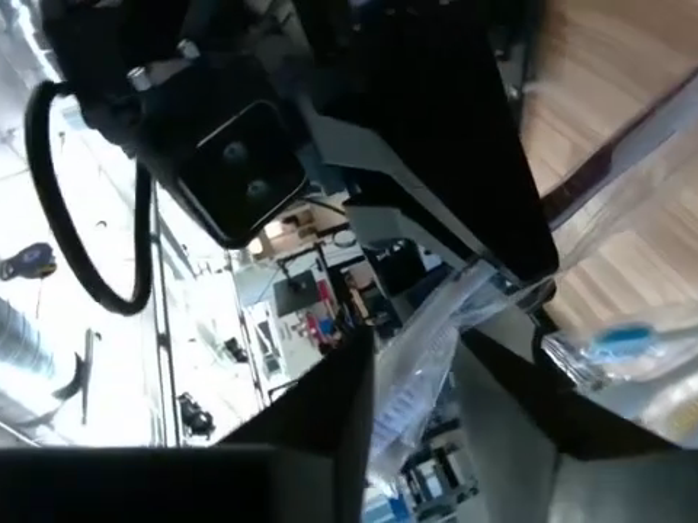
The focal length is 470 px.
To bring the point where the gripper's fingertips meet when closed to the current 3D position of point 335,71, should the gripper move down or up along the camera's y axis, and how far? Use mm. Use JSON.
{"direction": "up", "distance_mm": 71}

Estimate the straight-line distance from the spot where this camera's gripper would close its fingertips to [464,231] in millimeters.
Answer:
30

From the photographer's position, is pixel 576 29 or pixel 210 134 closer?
pixel 210 134

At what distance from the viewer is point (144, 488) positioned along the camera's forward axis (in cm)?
3.6

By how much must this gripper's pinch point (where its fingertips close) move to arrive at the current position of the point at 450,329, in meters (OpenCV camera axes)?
(0.006, -0.004, 0.004)

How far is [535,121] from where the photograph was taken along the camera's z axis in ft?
1.77

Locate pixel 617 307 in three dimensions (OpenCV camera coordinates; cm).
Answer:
(30.6, 5.2, 51.3)

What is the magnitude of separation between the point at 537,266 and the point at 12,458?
0.10m

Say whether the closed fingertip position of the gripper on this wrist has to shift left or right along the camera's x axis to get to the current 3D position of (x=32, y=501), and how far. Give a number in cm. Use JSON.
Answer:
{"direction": "left", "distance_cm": 4.2}

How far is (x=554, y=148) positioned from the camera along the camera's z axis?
52.3cm

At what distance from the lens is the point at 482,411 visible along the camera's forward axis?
8.4 cm

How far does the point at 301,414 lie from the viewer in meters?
0.06

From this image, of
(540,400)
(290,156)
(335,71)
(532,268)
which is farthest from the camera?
(290,156)

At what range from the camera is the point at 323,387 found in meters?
0.07

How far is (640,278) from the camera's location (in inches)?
17.91

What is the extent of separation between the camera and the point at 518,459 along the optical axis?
0.07 meters

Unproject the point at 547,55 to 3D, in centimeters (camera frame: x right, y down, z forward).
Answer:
(20.7, -21.4, 47.5)

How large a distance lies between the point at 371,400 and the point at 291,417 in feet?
0.04

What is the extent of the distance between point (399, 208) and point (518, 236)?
0.05m

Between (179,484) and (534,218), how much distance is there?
0.315 feet

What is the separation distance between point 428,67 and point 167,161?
9.0cm

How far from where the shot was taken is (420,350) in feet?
0.37

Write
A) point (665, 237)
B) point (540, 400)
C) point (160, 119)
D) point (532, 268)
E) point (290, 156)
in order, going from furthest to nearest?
1. point (665, 237)
2. point (290, 156)
3. point (160, 119)
4. point (532, 268)
5. point (540, 400)

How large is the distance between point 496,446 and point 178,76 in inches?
5.71

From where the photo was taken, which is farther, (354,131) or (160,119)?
(160,119)

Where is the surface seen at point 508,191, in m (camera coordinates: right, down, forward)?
(0.039, -0.017, 0.112)

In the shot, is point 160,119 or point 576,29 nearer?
point 160,119
